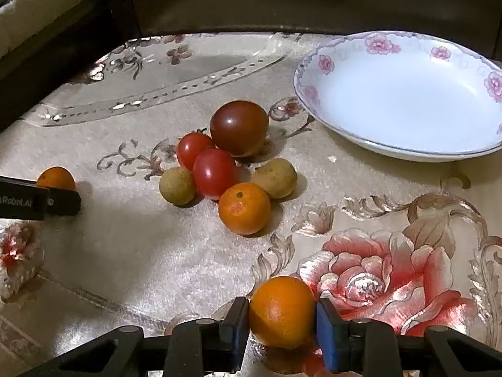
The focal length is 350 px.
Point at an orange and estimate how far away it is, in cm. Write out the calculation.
Location: (282, 306)
Edge pixels: (282, 276), (282, 348)
Span in pixels = 348 − 276 = 72 px
Actual span ≈ 2.9 cm
Distance = focal length × actual span ÷ span in pixels = 350 × 2.9 ÷ 72 = 14.1 cm
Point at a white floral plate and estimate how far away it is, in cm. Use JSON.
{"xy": [400, 93], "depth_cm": 27.1}
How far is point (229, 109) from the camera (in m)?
0.233
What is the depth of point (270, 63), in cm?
33.6
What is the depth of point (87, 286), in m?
0.197
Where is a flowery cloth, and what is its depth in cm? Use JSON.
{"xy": [492, 247], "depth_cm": 18.3}
